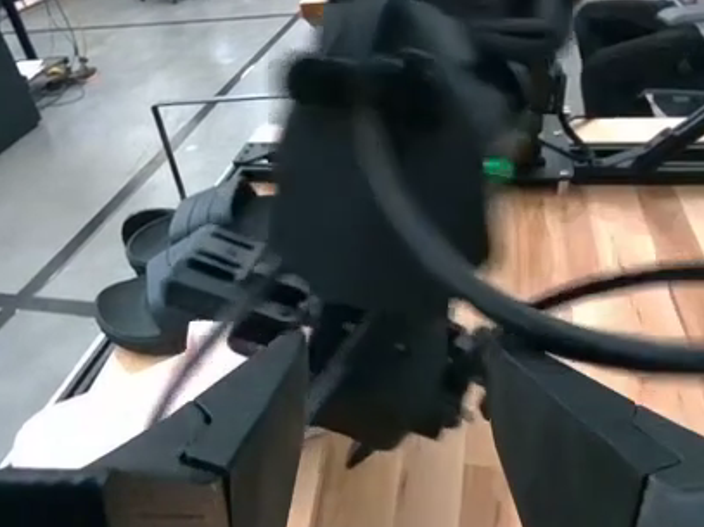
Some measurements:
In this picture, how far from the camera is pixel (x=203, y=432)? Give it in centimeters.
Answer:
about 6.7 cm
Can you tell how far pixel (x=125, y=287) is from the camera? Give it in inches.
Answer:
about 20.1 in
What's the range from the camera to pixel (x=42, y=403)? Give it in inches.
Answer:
about 66.8 in
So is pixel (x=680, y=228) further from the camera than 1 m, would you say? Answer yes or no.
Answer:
no
